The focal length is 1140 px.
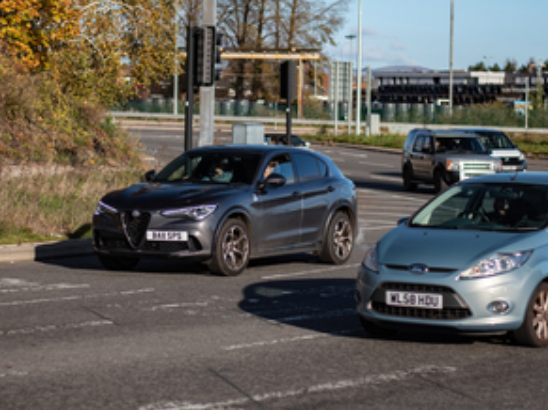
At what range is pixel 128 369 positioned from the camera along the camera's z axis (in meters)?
8.42

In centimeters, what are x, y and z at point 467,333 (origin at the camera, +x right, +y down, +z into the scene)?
(159, 106, 939)

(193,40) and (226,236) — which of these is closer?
(226,236)

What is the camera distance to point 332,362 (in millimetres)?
8877

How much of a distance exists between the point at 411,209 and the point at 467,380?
18.6m

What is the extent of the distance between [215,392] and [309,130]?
2801 inches

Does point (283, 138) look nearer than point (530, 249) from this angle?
No

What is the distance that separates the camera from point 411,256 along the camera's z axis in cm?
959

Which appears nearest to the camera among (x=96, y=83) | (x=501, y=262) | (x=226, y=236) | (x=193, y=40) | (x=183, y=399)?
(x=183, y=399)

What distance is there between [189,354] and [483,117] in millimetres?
72359

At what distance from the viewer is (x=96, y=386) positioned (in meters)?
7.81

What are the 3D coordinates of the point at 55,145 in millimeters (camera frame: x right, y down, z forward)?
(-5269, -1431, 27327)

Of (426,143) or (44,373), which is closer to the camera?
(44,373)

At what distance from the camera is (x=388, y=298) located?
9487 millimetres

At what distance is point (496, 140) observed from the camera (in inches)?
1270

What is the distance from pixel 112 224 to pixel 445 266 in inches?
236

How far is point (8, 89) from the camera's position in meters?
27.4

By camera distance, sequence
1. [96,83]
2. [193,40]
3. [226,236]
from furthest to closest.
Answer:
[96,83]
[193,40]
[226,236]

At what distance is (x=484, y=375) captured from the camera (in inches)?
335

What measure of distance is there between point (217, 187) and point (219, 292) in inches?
86.8

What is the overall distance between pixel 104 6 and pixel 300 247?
18599 mm

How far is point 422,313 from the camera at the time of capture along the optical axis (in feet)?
30.7

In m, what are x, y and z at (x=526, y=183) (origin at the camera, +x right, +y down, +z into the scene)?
(2.37, -0.20, 10.71)
